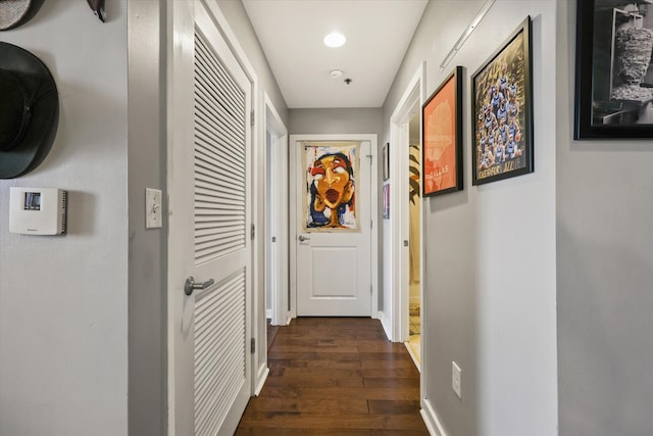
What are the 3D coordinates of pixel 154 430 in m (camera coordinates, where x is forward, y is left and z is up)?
(0.96, 0.52, -0.64)

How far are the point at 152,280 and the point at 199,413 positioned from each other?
671mm

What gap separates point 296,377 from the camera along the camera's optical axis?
89.1 inches

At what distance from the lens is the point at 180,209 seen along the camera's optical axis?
1101 mm

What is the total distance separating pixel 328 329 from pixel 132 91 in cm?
282

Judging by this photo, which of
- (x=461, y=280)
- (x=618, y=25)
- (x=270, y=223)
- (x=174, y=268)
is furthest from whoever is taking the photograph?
(x=270, y=223)

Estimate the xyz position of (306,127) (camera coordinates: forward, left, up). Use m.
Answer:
(3.51, 0.22, 1.00)

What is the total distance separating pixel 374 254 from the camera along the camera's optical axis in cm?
351

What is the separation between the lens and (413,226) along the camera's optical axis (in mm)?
4227

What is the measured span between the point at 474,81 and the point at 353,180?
90.0 inches

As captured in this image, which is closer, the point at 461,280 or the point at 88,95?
the point at 88,95

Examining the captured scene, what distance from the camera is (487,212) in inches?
45.4

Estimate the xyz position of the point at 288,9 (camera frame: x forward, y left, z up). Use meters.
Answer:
(1.88, 0.23, 1.23)

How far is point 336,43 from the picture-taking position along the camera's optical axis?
7.26 ft

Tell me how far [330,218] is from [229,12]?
224cm

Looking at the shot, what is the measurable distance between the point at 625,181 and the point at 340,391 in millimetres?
1889

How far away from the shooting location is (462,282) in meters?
1.36

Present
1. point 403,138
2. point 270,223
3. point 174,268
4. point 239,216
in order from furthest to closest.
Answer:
point 270,223 > point 403,138 > point 239,216 > point 174,268

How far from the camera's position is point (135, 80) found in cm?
86

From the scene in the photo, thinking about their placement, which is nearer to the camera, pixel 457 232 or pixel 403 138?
pixel 457 232

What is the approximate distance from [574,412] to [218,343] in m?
1.32

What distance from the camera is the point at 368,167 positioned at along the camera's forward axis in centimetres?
350

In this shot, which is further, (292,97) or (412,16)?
(292,97)
